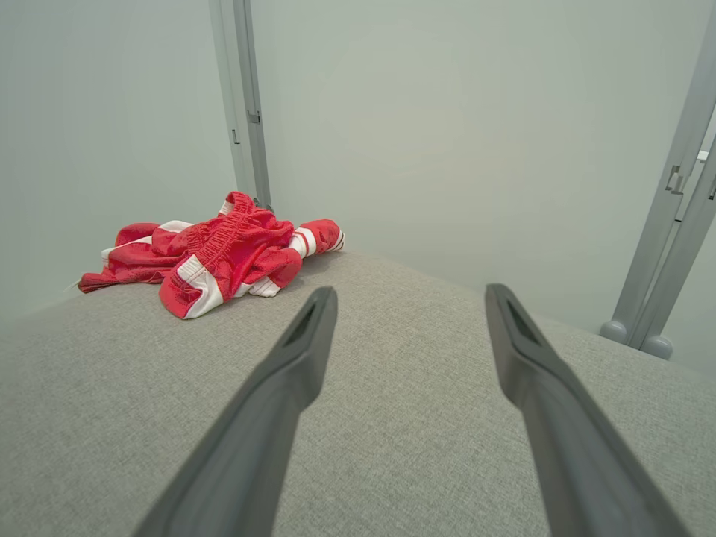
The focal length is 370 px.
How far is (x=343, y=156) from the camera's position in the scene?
902mm

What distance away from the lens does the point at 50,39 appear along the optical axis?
0.679 metres

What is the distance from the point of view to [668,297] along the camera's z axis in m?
0.519

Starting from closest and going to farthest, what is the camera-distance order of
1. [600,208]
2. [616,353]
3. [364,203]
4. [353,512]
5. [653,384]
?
[353,512] < [653,384] < [616,353] < [600,208] < [364,203]

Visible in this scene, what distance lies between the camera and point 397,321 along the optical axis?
35.8 cm

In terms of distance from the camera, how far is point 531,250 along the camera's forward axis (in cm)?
65.0

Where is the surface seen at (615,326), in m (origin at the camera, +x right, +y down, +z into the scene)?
(0.438, 0.099, 0.580)

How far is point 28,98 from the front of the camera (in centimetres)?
68.4

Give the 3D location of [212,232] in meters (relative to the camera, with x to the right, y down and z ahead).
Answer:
(-0.156, -0.040, 0.418)

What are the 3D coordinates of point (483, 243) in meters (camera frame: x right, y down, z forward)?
(0.252, -0.050, 0.712)

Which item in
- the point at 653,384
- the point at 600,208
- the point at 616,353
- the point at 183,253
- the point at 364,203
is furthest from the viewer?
the point at 364,203

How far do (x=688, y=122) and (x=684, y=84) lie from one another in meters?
0.050

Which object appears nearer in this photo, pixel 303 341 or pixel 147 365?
pixel 303 341

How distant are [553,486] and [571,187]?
625 mm

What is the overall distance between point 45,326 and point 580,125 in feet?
2.381

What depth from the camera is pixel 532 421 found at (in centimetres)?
7.1

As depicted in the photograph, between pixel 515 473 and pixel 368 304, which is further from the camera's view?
pixel 368 304

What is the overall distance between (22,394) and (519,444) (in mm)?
370

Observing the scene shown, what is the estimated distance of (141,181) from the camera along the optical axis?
86.0cm

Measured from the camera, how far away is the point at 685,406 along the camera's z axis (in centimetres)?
25.5

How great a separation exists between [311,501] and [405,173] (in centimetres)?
68.6

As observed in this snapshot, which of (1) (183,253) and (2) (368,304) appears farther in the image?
(1) (183,253)

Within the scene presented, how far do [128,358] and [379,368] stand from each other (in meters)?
0.213
